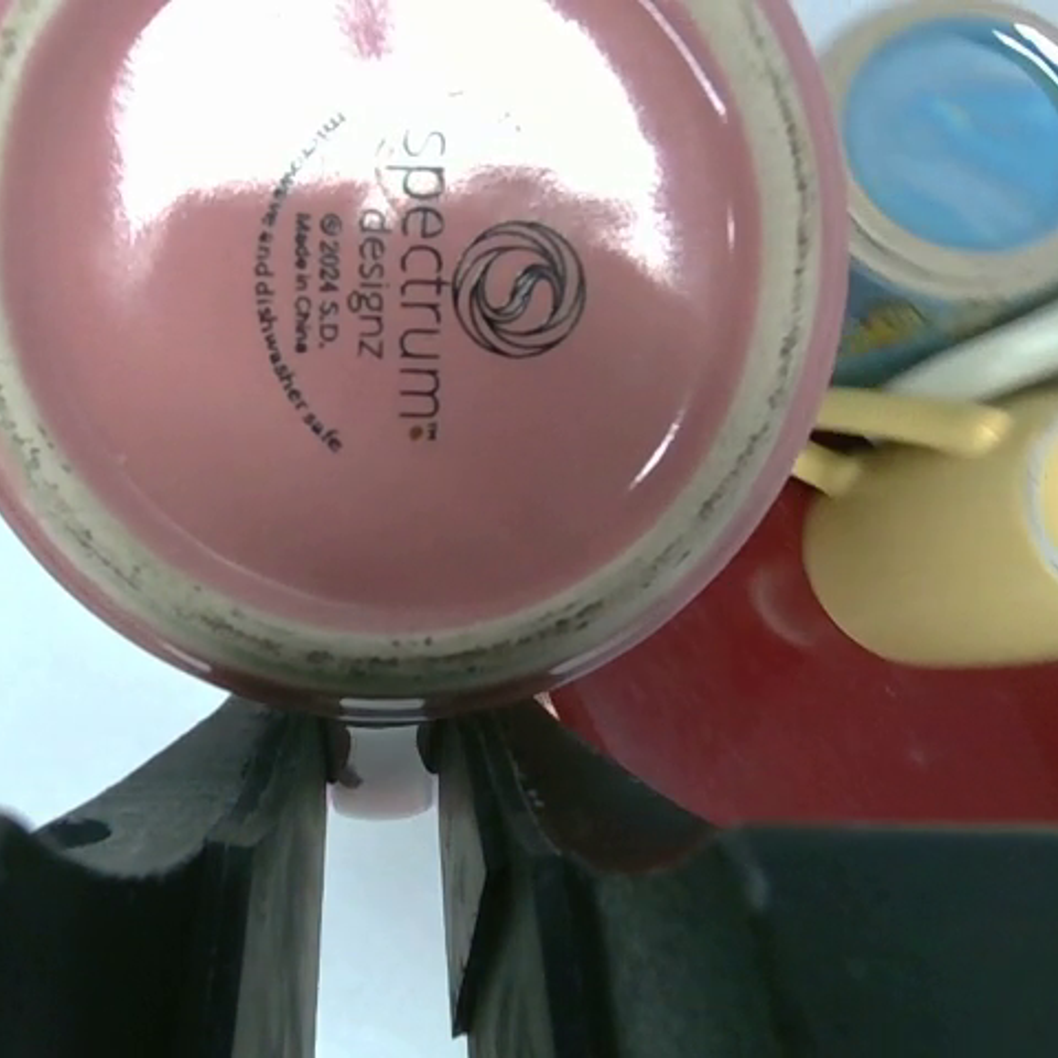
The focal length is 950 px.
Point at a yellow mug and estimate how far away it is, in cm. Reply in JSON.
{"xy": [1019, 538], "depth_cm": 23.3}
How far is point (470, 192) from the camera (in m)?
0.09
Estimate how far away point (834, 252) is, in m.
0.09
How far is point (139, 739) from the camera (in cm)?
33.5
